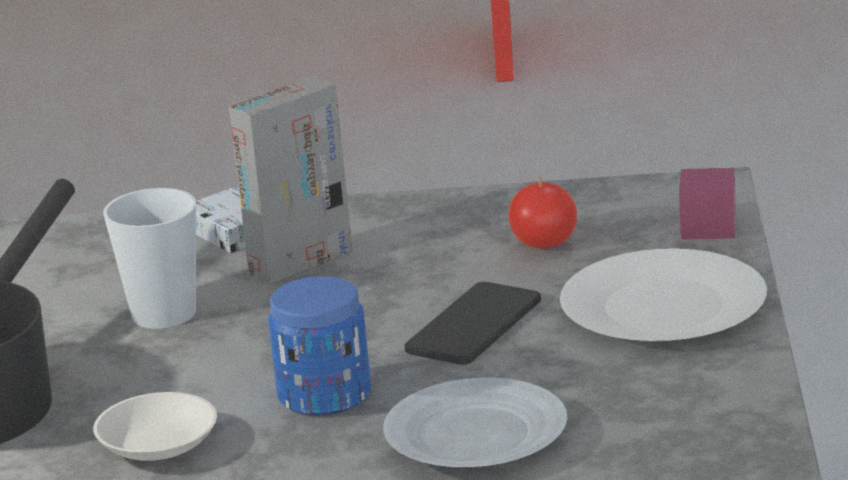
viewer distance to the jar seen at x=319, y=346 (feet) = 8.4
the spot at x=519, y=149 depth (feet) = 17.3
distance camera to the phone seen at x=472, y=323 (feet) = 8.9
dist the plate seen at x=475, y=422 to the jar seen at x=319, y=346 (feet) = 0.5
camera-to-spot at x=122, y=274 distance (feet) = 9.1
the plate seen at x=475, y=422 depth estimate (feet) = 8.4
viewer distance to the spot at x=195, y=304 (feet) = 9.2
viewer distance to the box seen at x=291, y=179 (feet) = 9.3
